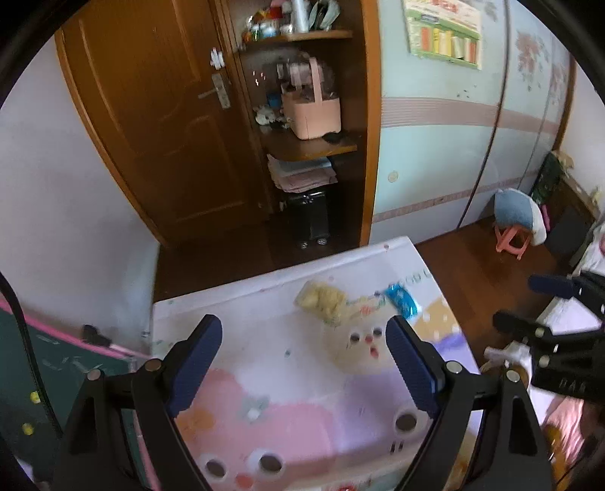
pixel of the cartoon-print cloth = <287, 378>
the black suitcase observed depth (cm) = 121.5
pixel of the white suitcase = not found
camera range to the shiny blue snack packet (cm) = 42.1
